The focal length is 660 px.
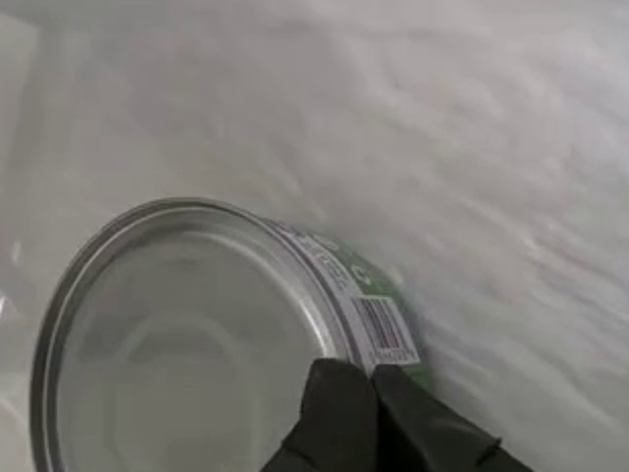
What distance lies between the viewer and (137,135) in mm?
197

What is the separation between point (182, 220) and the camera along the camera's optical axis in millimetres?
136

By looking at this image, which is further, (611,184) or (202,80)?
(202,80)

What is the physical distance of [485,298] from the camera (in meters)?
0.130

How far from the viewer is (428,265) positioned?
0.138 meters

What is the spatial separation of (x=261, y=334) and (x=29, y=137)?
0.148 m

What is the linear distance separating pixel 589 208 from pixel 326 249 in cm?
5.2

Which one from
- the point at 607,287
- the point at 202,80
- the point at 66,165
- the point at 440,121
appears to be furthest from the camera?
the point at 66,165

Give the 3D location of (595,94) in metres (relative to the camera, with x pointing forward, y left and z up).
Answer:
(0.122, -0.051, 0.026)

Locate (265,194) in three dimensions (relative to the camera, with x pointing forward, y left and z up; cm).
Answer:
(16.6, 1.2, 1.0)

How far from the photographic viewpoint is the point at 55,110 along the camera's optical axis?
0.224 meters

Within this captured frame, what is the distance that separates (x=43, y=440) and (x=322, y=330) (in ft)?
0.276

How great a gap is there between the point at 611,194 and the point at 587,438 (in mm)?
44

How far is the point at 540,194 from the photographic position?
0.414 ft

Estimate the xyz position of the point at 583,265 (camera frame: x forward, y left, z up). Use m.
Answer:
(0.120, -0.049, -0.005)

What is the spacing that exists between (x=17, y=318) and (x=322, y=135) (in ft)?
0.455

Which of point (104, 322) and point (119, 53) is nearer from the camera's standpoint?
point (104, 322)

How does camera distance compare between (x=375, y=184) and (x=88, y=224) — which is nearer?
(x=375, y=184)

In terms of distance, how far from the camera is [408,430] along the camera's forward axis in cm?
7.8

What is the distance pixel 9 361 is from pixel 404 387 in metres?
0.183

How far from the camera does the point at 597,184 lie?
120 mm

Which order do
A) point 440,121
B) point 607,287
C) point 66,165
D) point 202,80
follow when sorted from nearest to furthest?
point 607,287 < point 440,121 < point 202,80 < point 66,165

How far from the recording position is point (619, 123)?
0.119m
